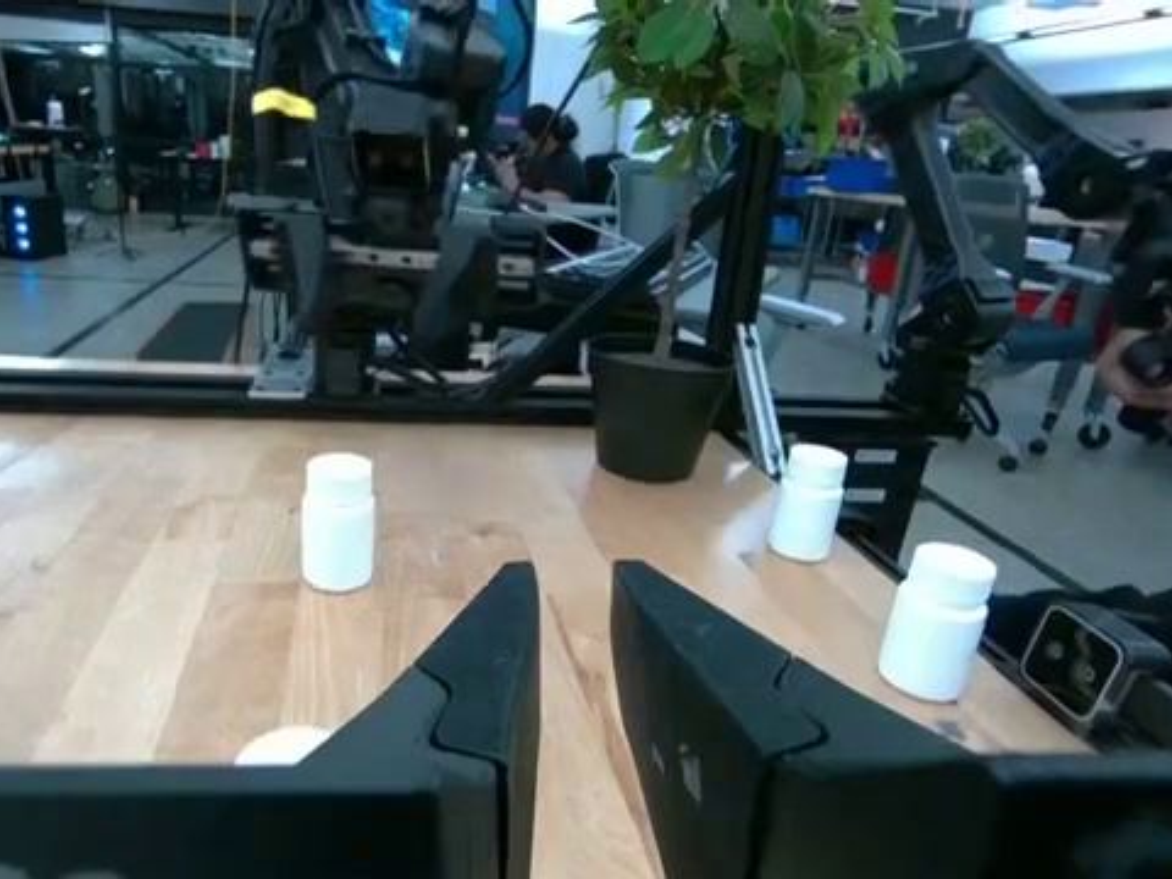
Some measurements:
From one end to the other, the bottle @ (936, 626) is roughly 3.1 inches.
